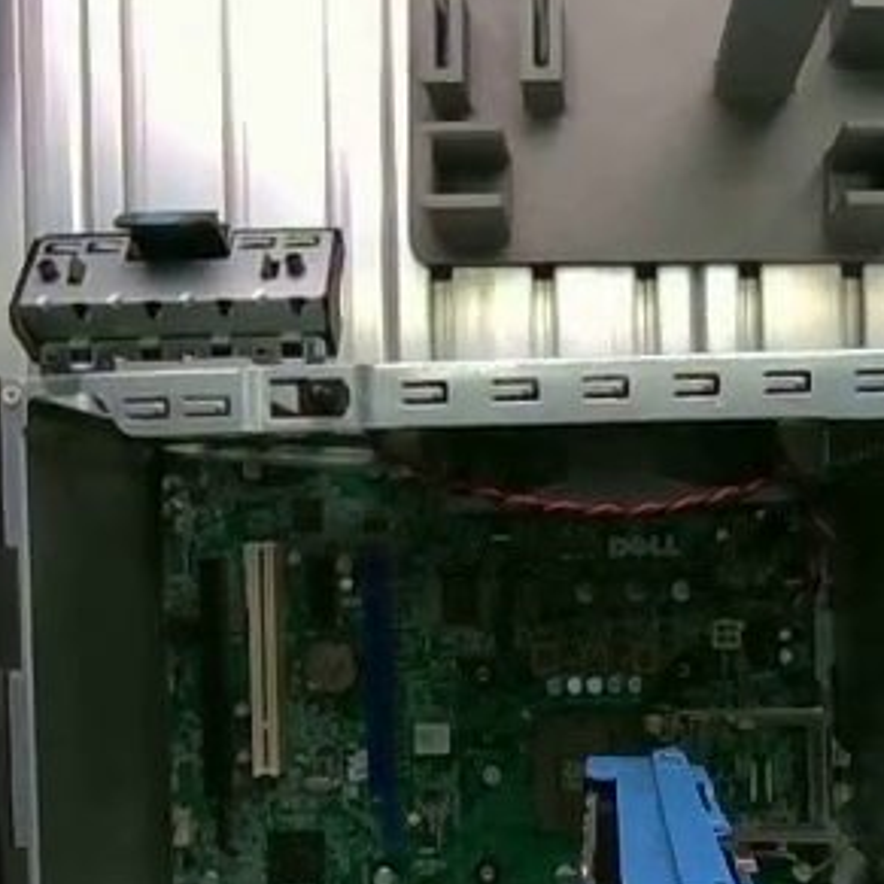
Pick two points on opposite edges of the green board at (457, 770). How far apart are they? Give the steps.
Physical span ≈ 24.2 cm
Edges: (175, 777), (831, 761)
Apparent span = √((831 - 175)² + (777 - 761)²) = 656 px
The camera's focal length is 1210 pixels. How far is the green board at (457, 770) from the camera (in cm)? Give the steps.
Depth = focal length × physical span / apparent span = 1210 × 24.2 / 656 = 44.6 cm
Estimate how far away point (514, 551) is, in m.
0.447
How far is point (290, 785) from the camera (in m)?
0.448
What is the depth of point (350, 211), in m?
0.463
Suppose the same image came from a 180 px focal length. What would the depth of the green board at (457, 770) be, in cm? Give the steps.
Depth = focal length × physical span / apparent span = 180 × 24.2 / 656 = 6.6 cm
